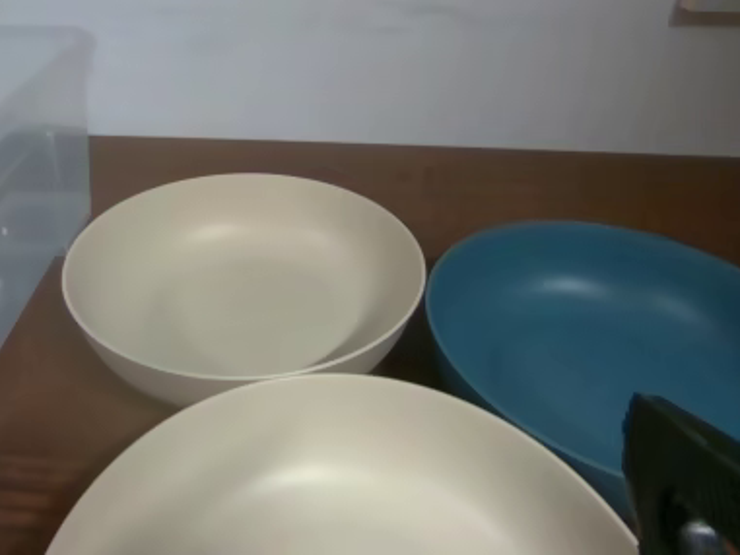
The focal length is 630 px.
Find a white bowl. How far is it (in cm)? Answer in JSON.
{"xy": [245, 274], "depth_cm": 42.5}
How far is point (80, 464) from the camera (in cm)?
29.1
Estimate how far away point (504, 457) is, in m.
0.253
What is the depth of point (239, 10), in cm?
57.5
